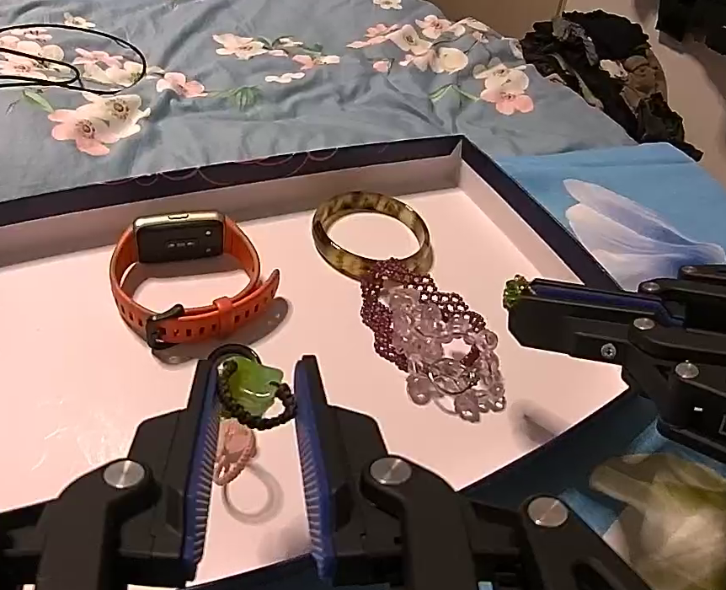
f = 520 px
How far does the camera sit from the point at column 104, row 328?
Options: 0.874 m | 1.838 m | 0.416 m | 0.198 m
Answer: 0.198 m
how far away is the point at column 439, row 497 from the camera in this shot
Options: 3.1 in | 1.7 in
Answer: 3.1 in
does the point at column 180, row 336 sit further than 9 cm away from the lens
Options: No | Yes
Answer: Yes
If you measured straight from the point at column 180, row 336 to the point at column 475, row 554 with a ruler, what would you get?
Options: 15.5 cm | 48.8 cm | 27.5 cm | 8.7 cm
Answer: 15.5 cm
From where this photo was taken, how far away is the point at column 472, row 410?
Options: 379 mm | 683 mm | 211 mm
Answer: 211 mm
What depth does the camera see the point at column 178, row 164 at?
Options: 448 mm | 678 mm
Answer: 448 mm
